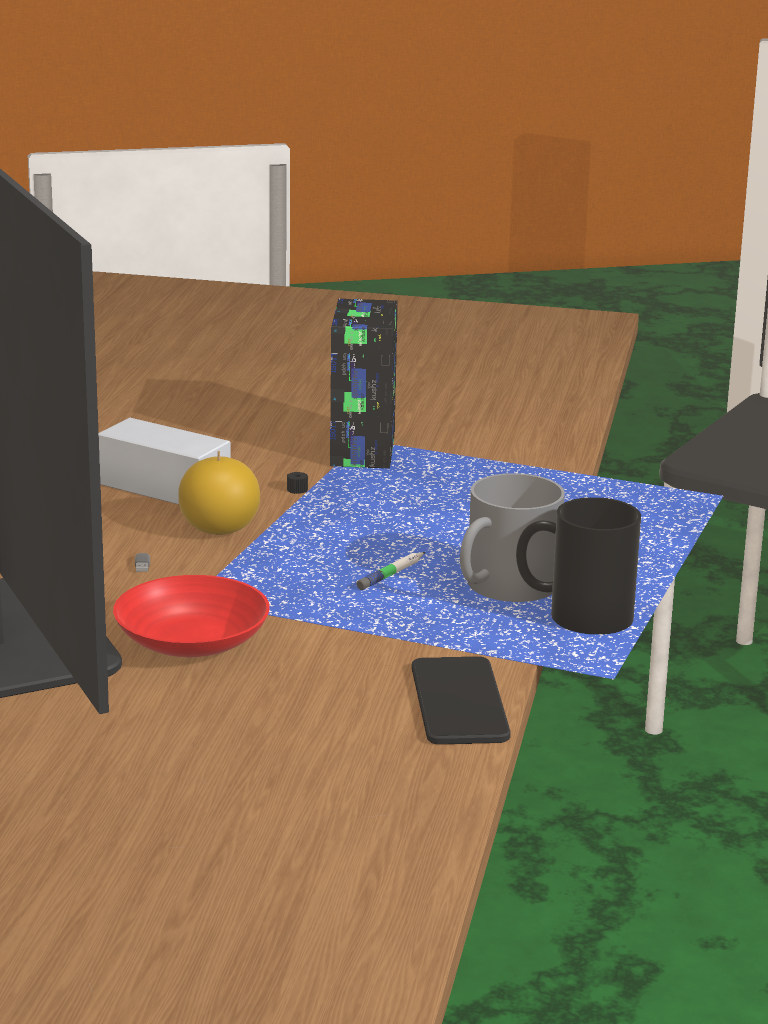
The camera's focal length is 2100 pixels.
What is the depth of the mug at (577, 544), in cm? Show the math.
True size ~ 12.6 cm
Edge pixels: (571, 630), (581, 498)
Apparent size = sqrt((581 - 571)**2 + (630 - 498)**2) = 132 px
Distance = focal length * true size / apparent size = 2100 * 12.6 / 132 = 200.5 cm
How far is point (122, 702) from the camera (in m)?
1.81
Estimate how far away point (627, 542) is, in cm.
191.7
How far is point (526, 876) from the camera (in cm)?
298.1
